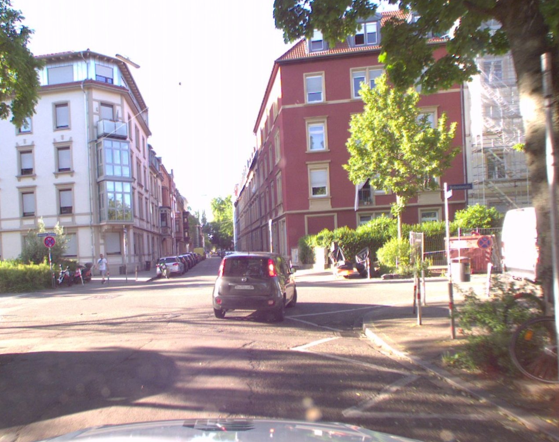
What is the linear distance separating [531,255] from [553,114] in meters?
9.77

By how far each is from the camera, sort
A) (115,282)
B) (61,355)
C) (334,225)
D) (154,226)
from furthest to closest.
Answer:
1. (154,226)
2. (334,225)
3. (115,282)
4. (61,355)

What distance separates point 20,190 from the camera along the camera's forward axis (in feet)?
102

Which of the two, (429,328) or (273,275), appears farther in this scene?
(273,275)

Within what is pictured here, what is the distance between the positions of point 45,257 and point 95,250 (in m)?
7.25

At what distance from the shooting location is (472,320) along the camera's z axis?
5.88m

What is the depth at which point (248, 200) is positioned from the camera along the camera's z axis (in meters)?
61.3

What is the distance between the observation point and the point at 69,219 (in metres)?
31.1

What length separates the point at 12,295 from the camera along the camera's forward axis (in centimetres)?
1780

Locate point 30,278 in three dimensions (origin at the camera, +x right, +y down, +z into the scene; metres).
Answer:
(-12.88, 2.91, 20.38)

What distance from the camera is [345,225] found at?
30853 millimetres

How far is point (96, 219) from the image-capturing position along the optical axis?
102 ft

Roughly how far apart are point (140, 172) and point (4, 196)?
12.7m

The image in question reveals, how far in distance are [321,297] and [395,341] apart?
6441 mm

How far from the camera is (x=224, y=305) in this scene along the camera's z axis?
30.4 ft

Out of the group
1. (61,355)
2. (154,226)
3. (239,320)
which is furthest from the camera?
(154,226)

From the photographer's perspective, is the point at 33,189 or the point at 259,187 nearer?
the point at 33,189

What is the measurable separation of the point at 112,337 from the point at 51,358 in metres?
1.50

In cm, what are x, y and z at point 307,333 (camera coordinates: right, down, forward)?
(51, 211, 817)

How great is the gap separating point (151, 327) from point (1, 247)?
97.8ft

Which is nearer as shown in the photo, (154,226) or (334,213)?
(334,213)

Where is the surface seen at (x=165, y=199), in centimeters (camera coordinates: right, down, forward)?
(-1543, -289, 5613)

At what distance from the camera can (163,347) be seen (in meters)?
6.53
